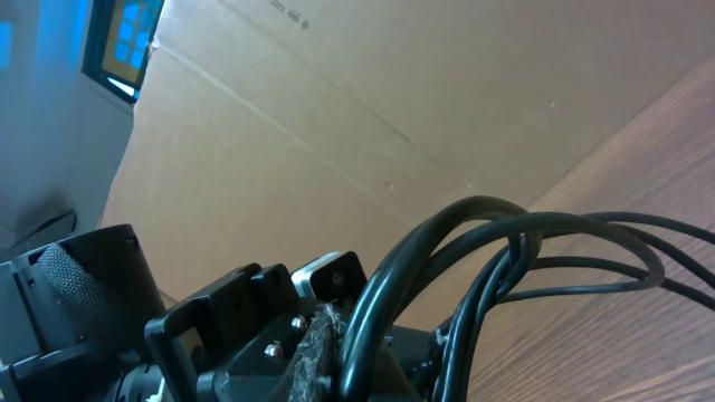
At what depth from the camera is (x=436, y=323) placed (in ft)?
2.329

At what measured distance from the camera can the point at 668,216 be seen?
41.4cm

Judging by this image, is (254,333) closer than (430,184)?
Yes

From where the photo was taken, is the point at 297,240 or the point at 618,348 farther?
the point at 297,240

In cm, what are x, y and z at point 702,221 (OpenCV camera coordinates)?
(36.5, 2.4, 37.7)

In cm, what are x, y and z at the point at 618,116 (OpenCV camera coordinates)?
(41.8, -13.0, 56.8)

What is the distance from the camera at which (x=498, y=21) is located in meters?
0.544

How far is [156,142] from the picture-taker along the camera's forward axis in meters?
0.805

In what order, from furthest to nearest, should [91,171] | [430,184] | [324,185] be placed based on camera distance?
[91,171] > [324,185] > [430,184]

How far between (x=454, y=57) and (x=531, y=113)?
0.519ft

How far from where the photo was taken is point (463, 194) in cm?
69.5

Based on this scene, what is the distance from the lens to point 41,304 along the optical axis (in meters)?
0.181

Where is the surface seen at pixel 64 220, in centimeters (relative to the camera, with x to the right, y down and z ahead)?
(-312.8, 23.3, 386.6)

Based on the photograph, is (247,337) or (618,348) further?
(618,348)

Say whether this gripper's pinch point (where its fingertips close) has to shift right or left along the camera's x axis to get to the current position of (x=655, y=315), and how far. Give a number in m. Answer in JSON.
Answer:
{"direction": "right", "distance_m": 0.303}

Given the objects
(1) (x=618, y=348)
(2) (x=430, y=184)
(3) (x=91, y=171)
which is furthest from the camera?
(3) (x=91, y=171)

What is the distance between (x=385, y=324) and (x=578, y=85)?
62.4cm

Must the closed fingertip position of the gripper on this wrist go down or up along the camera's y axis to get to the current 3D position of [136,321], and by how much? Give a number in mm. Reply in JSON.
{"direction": "down", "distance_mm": 32}

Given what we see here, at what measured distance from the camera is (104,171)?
349.7 cm

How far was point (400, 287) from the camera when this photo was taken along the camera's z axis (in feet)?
0.281

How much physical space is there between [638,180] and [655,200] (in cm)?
5.1

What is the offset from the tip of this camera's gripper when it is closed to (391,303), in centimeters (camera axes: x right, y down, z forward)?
(0.9, -1.1, -1.2)

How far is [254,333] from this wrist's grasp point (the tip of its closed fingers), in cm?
9.8

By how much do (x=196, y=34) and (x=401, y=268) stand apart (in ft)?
2.357

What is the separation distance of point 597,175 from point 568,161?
0.221 feet

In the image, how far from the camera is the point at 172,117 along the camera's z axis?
0.762 metres

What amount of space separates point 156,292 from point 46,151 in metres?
4.105
